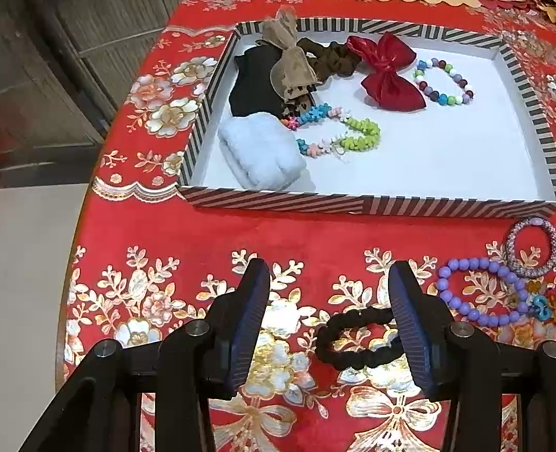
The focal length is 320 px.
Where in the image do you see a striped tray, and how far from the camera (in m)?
[280,204], 0.245 m

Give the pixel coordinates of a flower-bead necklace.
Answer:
[337,132]

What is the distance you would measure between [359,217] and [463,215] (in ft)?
0.282

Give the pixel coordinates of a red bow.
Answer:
(386, 72)

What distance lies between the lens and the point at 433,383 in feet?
0.213

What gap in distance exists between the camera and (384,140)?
27.1cm

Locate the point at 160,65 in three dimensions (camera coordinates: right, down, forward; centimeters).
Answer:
(-16.1, -20.1, 36.0)

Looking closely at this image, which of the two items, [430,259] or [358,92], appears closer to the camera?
[430,259]

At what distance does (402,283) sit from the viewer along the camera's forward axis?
101 mm

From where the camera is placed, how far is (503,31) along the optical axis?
0.320 m

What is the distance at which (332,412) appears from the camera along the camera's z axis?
199 millimetres

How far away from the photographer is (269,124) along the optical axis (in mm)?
251

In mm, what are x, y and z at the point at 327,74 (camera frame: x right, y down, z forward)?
(47, -155, 300)

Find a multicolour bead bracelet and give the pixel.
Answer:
[443,82]

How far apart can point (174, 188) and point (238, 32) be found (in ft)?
0.663

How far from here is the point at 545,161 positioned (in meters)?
0.215

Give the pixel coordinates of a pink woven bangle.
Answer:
(531, 246)

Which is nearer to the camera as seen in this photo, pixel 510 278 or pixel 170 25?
pixel 510 278

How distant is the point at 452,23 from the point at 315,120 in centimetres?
28.3

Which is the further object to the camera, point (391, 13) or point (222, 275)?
point (391, 13)

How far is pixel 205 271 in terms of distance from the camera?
0.836 feet

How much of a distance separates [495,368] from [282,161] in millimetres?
197

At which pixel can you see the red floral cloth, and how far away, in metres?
(280,425), 0.201 metres
